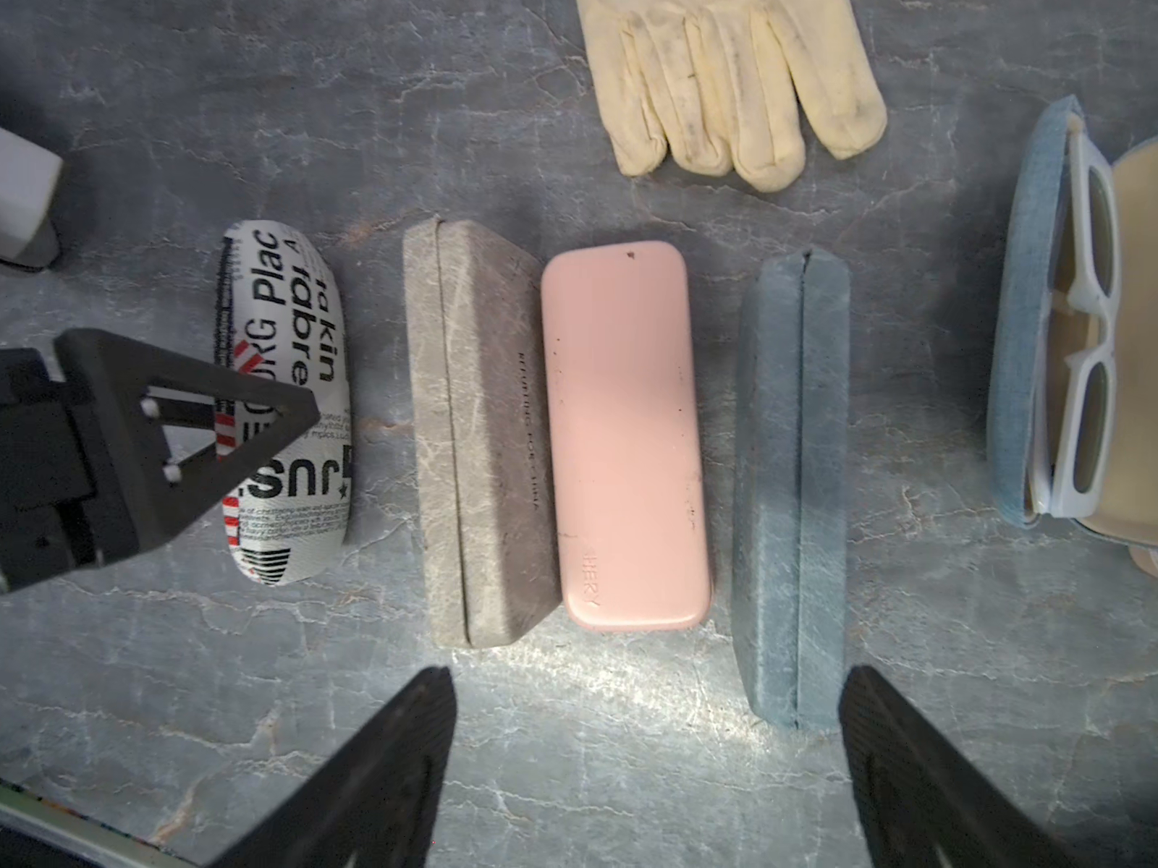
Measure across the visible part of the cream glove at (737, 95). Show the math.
Real size ≈ 13.8 cm
Opposite edges: (597, 95), (880, 95)
Apparent size = 880 − 597 = 283 px
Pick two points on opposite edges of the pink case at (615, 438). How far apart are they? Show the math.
Real size ≈ 6.7 cm
Opposite edges: (552, 443), (697, 432)
Apparent size = √((697 − 552)² + (443 − 432)²) = 145 px
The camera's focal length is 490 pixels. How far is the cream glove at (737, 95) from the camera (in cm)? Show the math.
Distance from the camera = focal length × real size ÷ apparent size = 490 × 13.8 ÷ 283 = 23.9 cm
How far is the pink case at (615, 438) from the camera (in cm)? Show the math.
Distance from the camera = focal length × real size ÷ apparent size = 490 × 6.7 ÷ 145 = 22.6 cm
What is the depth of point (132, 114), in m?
0.291
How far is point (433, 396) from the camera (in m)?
0.194
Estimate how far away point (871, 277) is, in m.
0.240
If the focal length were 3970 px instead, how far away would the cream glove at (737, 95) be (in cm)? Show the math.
Distance from the camera = focal length × real size ÷ apparent size = 3970 × 13.8 ÷ 283 = 193.6 cm
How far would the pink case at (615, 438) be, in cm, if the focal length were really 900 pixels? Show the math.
Distance from the camera = focal length × real size ÷ apparent size = 900 × 6.7 ÷ 145 = 41.6 cm
